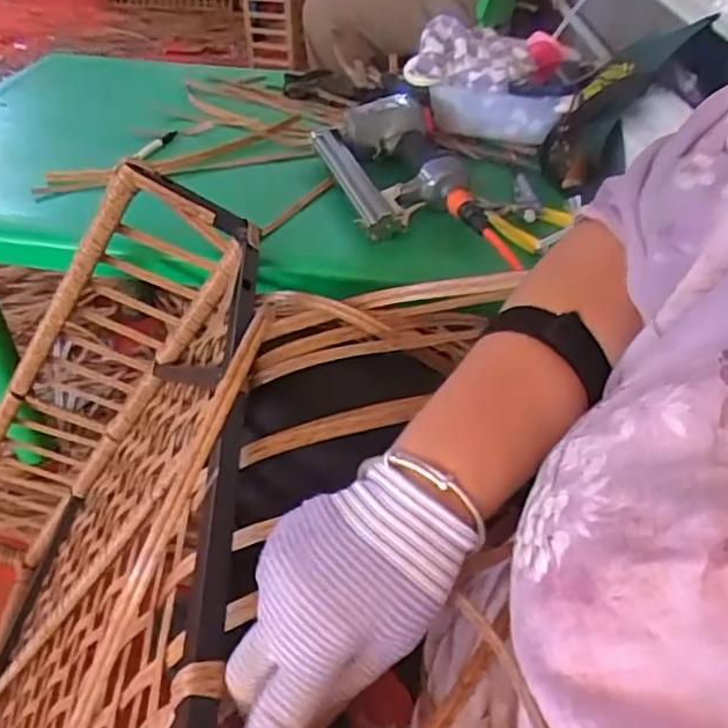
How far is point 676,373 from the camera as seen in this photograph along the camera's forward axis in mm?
240

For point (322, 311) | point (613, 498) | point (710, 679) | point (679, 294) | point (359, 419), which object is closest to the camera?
point (710, 679)

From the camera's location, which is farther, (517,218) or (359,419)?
(517,218)

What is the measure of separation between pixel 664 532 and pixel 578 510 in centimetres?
3.8

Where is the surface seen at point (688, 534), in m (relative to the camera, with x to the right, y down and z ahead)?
(0.094, 0.050, 0.192)

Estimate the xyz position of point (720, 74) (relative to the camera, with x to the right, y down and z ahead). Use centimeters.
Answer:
(37.0, -30.0, 68.2)

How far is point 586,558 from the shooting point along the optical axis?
0.719 feet

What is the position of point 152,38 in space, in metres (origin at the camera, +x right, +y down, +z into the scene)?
(-0.678, -1.040, 2.081)

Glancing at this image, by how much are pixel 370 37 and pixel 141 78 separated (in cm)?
58.3

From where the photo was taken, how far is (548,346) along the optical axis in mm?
337

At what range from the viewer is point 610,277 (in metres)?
0.388

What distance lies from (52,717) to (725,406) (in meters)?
0.546

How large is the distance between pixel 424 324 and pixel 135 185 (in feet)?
0.878

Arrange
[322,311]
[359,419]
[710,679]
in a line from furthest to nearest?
[322,311] > [359,419] > [710,679]

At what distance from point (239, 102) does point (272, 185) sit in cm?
17.7

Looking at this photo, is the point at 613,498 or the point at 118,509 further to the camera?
the point at 118,509

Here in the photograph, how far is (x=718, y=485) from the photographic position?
0.203 meters

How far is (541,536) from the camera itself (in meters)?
0.250

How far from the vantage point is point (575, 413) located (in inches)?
12.83

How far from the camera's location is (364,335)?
0.494m

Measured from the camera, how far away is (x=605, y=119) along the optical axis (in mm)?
685

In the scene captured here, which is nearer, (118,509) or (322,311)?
(322,311)

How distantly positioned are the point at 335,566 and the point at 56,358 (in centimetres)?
51.8
